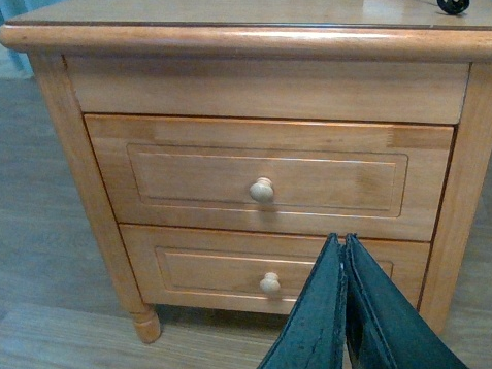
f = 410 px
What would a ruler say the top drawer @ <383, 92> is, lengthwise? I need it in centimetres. 37.5
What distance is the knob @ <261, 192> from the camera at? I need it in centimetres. 42.6
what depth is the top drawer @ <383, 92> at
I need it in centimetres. 37.6
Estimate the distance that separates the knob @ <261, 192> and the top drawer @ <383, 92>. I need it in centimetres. 15.9
